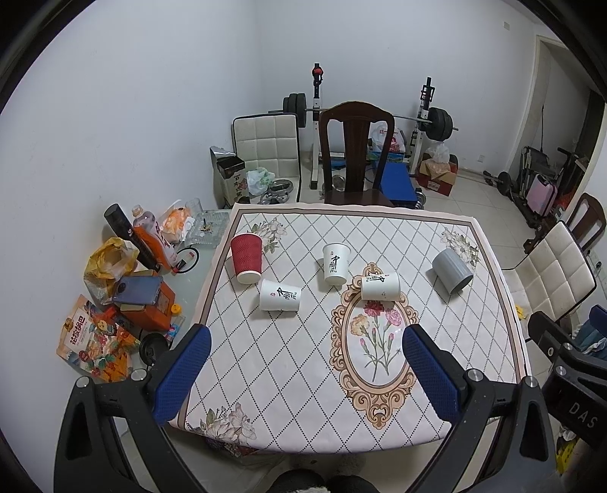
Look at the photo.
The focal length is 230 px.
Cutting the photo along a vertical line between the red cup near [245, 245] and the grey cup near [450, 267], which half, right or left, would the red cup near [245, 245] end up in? left
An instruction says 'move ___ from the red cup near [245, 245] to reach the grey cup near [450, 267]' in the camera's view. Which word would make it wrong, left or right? left
